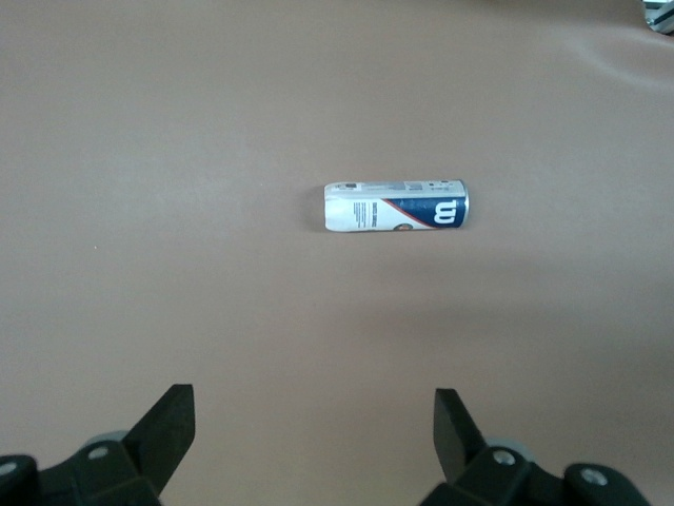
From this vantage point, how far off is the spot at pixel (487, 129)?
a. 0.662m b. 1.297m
a. 0.662m
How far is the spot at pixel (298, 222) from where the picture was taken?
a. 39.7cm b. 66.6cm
b. 66.6cm
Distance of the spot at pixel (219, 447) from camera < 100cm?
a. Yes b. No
a. Yes
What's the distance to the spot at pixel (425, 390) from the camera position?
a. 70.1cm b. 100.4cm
a. 70.1cm
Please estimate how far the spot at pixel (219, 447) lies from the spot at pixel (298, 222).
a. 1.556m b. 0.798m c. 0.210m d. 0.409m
d. 0.409m
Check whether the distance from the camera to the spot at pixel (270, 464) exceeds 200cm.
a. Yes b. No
b. No
